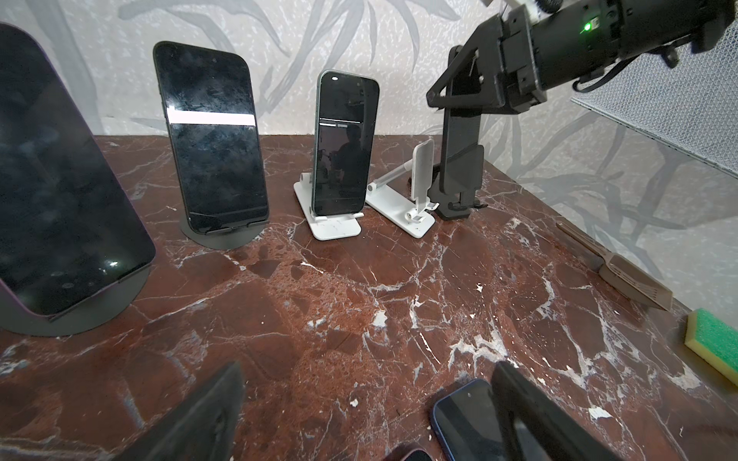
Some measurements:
> how far r the fingers from the round-based stand at 106,304
Options: 23.5 centimeters | 12.5 centimeters
23.5 centimeters
> How far are the tips of the gripper jaws from the black stand at 229,239?
Options: 43.6 centimeters | 24.3 centimeters
24.3 centimeters
> Could you tell me how far to the left or right the white phone stand at 411,216 is from the fingers?
Options: left 6.4 centimeters | right 6.4 centimeters
right 6.4 centimeters
> How much further along its pointing direction must the tool tip go to reach the level of the white phone stand at 411,216?
Options: 72.0 centimeters | 28.3 centimeters | 45.2 centimeters
28.3 centimeters
